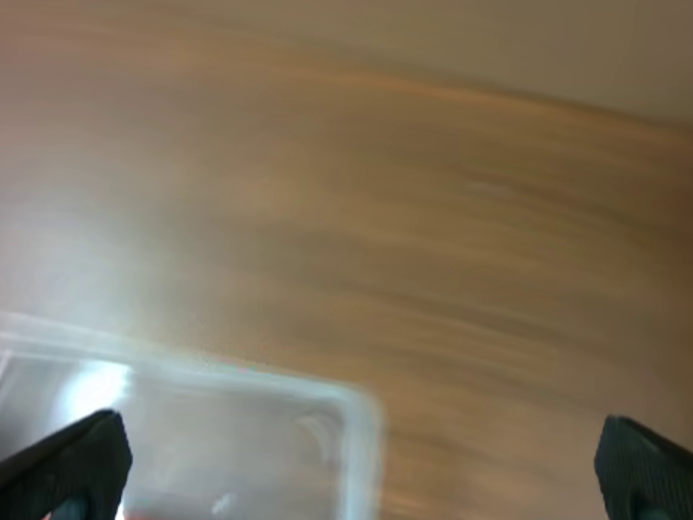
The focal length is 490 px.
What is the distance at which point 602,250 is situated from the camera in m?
0.414

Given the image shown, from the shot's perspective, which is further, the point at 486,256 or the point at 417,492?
the point at 486,256

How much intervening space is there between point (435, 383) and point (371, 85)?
0.952ft

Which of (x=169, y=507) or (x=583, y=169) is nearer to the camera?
(x=169, y=507)

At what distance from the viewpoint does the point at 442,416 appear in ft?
1.222

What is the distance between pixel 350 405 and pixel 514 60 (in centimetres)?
33.6

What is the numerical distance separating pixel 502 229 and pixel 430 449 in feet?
0.637

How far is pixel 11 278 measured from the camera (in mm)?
420

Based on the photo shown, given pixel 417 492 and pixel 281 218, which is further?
pixel 281 218

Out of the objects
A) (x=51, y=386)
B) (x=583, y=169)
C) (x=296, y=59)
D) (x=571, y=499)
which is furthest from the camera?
(x=296, y=59)

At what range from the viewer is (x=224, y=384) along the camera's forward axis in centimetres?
38.5

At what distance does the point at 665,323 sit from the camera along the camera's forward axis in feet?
1.283

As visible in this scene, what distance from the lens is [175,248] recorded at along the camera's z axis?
42.5cm

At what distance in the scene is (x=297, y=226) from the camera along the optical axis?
429mm

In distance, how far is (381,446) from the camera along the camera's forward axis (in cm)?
36.6

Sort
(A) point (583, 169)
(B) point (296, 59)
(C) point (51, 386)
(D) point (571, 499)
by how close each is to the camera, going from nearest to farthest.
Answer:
1. (D) point (571, 499)
2. (C) point (51, 386)
3. (A) point (583, 169)
4. (B) point (296, 59)

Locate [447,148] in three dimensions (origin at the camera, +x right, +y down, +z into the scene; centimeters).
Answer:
(9.5, -10.4, 45.2)

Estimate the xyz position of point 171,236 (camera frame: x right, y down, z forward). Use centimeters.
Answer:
(-15.4, -2.0, 42.9)

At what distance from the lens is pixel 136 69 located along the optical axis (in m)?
0.492

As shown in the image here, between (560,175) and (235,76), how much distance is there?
0.329 m

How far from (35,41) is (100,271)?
27.7 centimetres

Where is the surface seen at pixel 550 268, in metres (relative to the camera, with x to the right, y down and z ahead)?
(0.175, 0.007, 0.410)

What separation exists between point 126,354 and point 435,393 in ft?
0.819
